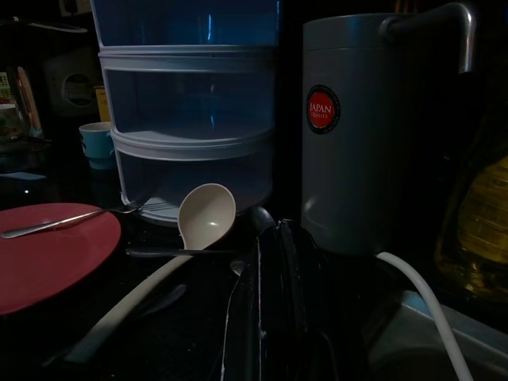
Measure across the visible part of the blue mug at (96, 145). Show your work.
True span ≈ 9.5 cm
Opposite edges: (94, 123), (100, 169)
Apparent span = √((100 - 94)² + (169 - 123)²) = 46 px
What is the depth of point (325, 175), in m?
0.322
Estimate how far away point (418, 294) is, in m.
0.312
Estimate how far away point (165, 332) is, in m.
0.269
